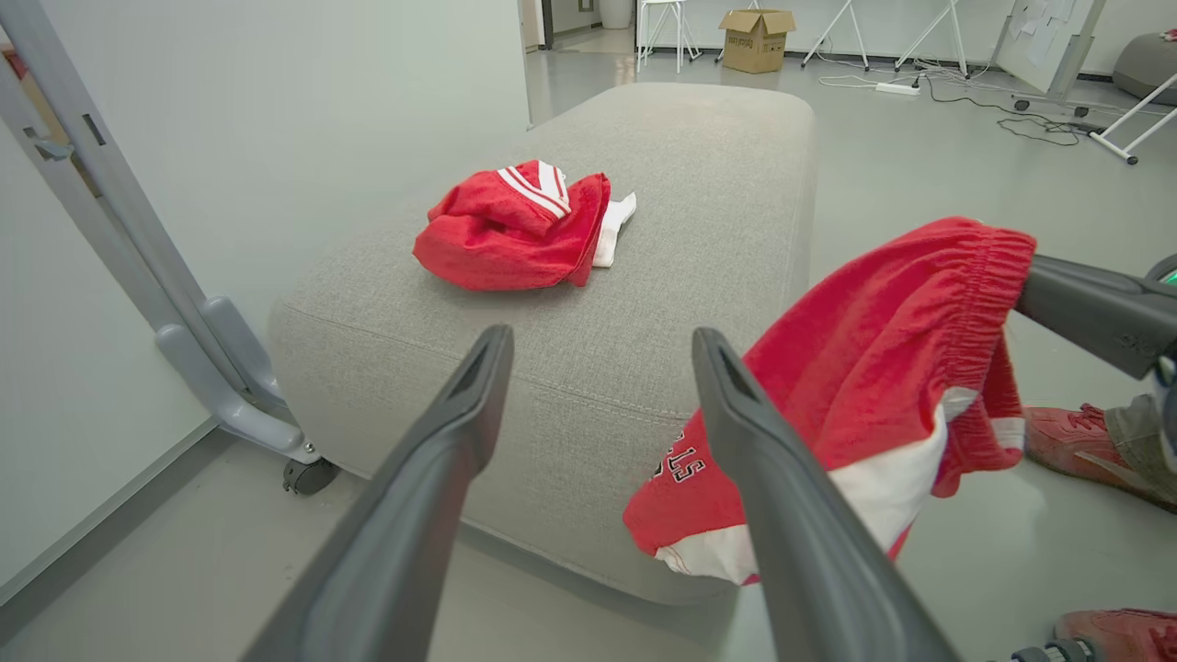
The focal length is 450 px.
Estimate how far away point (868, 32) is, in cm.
286.4
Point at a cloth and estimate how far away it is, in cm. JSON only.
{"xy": [880, 366], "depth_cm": 16.8}
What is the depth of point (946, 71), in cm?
265.5
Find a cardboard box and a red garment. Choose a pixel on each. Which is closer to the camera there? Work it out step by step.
Cardboard box: pixel (758, 28), depth ≈ 278.4 cm
Red garment: pixel (508, 237), depth ≈ 37.2 cm
Compare the depths: 37.2 < 278.4
Closer to the camera: red garment
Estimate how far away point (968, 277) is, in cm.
16.3
